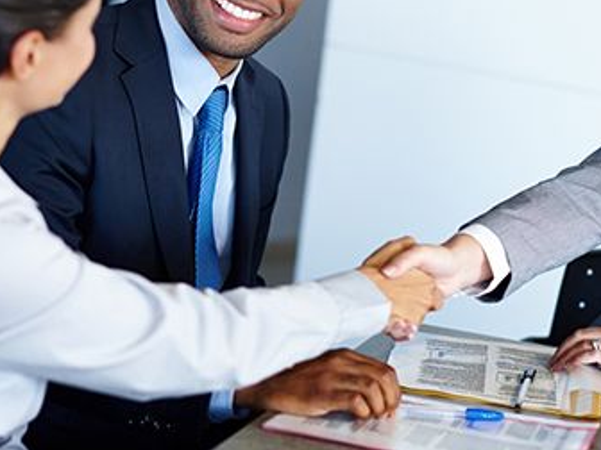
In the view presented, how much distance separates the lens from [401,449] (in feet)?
5.22

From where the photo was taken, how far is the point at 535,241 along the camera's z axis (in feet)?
7.14

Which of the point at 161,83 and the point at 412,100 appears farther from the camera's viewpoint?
the point at 412,100

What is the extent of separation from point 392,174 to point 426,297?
1971 millimetres

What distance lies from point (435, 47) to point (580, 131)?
401 millimetres

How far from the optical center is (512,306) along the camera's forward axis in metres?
3.85

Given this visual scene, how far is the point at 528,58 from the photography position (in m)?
3.77

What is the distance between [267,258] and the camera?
5933mm

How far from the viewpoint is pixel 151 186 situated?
2161 mm

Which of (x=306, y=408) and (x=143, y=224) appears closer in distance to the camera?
(x=306, y=408)

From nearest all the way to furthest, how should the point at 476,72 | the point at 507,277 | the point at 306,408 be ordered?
the point at 306,408
the point at 507,277
the point at 476,72

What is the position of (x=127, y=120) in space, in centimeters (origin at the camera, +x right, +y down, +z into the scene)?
(-23, -14, 217)

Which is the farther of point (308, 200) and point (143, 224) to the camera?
point (308, 200)

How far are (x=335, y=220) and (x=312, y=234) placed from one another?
0.07 metres

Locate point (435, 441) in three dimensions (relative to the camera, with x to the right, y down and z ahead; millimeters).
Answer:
(138, 223, 1634)

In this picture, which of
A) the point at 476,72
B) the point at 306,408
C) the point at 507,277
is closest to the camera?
the point at 306,408

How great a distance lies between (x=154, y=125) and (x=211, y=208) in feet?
0.55

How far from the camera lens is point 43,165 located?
2.10 m

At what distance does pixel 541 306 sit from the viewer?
12.6 feet

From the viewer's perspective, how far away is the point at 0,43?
4.64ft

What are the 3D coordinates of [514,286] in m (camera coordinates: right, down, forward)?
(0.29, 0.08, 2.15)

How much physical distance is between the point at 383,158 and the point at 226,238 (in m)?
1.59

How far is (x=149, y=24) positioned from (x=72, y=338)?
3.10 feet
